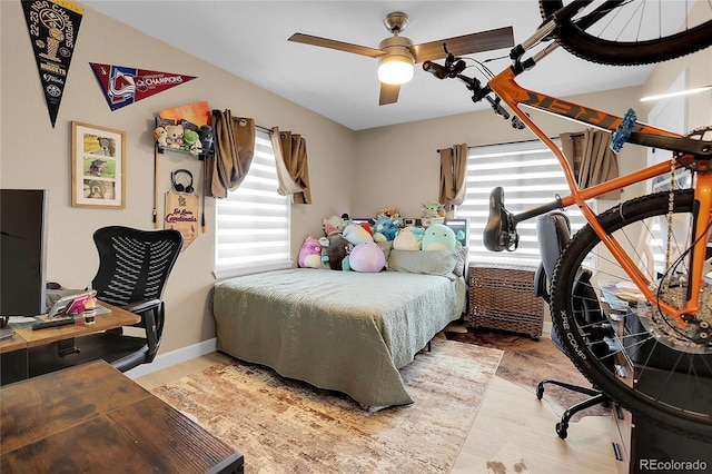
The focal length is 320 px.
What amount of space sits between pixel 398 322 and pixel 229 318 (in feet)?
4.97

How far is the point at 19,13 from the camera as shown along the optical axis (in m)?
1.89

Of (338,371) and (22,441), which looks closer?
(22,441)

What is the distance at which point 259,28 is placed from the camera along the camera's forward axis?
233 centimetres

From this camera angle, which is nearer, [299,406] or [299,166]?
[299,406]

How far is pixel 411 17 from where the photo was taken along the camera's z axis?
2.17m

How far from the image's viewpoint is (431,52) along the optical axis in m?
2.05

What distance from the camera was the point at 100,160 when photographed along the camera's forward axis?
2229 millimetres

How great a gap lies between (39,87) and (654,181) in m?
4.35

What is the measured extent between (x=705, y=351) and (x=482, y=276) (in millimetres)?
2677

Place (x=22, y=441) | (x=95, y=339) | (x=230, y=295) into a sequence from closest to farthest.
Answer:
(x=22, y=441) → (x=95, y=339) → (x=230, y=295)

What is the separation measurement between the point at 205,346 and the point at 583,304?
2881 mm

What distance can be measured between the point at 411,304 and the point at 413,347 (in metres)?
0.32

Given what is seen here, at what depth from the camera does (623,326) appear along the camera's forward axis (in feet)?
4.58

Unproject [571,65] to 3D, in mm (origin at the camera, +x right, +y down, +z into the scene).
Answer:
(1838, -1468, 2744)

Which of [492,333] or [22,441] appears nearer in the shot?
[22,441]

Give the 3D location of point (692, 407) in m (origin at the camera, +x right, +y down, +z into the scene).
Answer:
(1.18, 0.60, 1.13)

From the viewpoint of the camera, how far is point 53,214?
2043 mm

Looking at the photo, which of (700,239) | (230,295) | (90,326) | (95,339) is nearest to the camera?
(700,239)

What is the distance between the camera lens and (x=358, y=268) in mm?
3572

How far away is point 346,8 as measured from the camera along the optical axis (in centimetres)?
209

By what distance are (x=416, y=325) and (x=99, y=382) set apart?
6.61 feet

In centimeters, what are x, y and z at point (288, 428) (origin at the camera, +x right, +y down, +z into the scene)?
(-38, 109, 183)
